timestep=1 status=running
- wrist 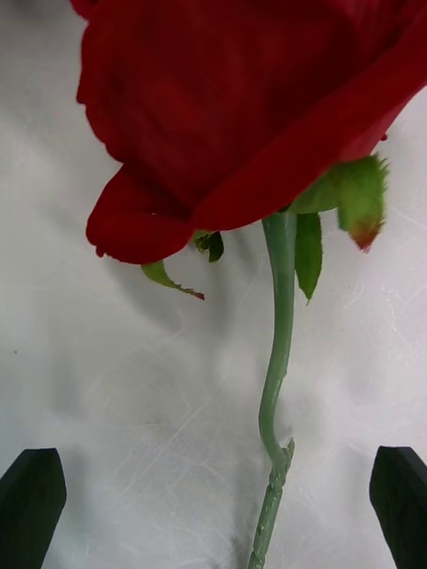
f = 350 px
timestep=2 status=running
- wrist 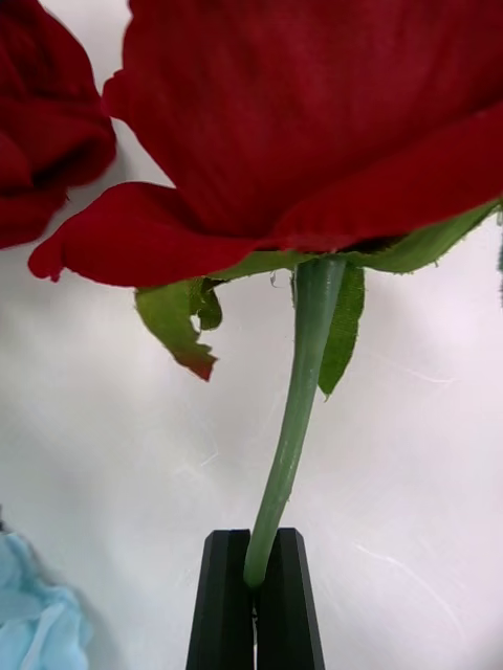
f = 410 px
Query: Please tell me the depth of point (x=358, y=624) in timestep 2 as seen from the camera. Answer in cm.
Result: 17.3 centimetres
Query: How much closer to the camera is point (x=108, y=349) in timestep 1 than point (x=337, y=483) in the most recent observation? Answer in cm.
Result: 5.5 centimetres
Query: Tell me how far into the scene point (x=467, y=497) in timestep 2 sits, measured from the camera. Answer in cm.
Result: 16.9 centimetres
